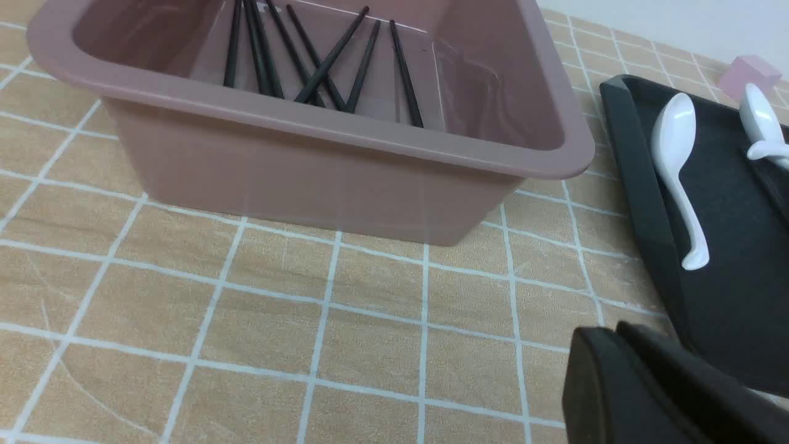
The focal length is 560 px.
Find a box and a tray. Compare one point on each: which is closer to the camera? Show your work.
Box: pixel (307, 179), depth ≈ 24.6 cm
Tray: pixel (641, 203), depth ≈ 33.6 cm
Compare the depths: 24.6 < 33.6
Answer: box
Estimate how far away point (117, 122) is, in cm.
21.6
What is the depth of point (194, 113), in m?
0.20
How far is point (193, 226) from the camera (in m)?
0.27
